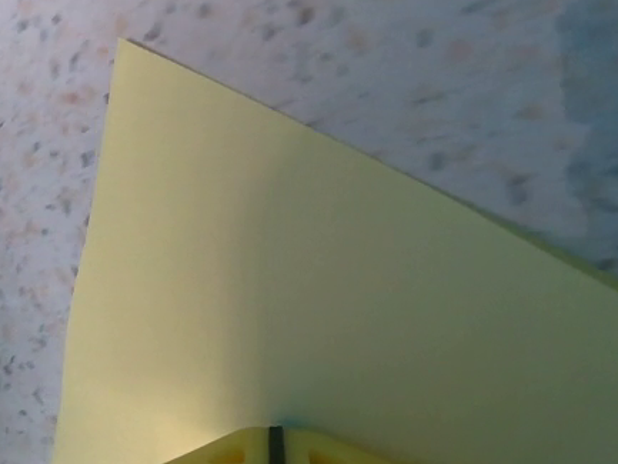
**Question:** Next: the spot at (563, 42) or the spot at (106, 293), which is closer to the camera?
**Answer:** spot at (563, 42)

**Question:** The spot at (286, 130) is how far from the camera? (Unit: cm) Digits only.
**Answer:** 7.9

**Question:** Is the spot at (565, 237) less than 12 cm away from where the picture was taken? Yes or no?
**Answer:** yes

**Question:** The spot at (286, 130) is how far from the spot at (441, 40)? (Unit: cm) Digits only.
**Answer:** 2.4

